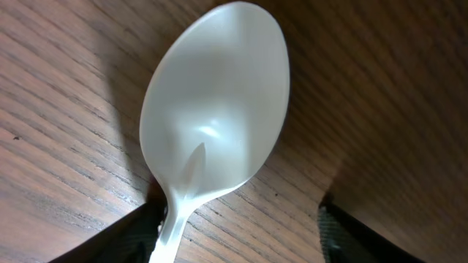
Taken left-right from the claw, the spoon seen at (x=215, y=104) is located 0.5 cm to the left.
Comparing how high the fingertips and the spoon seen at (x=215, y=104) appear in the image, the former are lower.
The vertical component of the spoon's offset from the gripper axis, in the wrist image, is 4.8 cm up.
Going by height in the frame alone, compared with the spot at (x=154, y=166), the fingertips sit lower.
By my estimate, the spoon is 7.1 cm from the camera.
